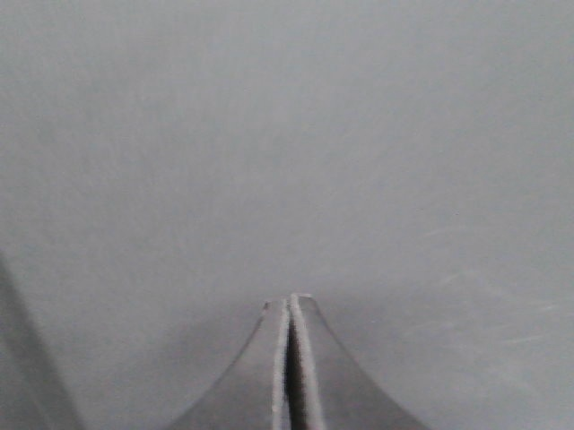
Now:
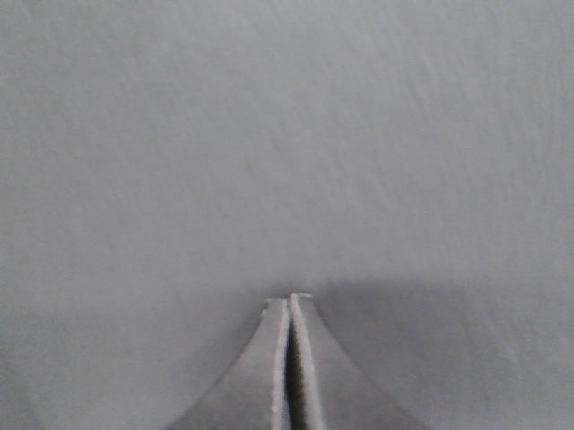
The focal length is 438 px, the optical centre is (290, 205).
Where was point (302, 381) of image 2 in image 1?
on the gripper
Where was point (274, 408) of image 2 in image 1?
on the gripper
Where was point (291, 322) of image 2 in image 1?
on the gripper
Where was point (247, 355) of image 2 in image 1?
on the gripper
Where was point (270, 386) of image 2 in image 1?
on the gripper
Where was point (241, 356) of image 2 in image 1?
on the gripper
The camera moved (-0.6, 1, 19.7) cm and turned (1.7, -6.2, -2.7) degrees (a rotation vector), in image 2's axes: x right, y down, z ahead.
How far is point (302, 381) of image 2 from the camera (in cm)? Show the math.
Same point in image 1: it moves with the camera, so can't triangulate
Depth: about 7.8 cm
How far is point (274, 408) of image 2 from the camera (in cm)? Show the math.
Same point in image 1: it moves with the camera, so can't triangulate
Depth: about 6.6 cm
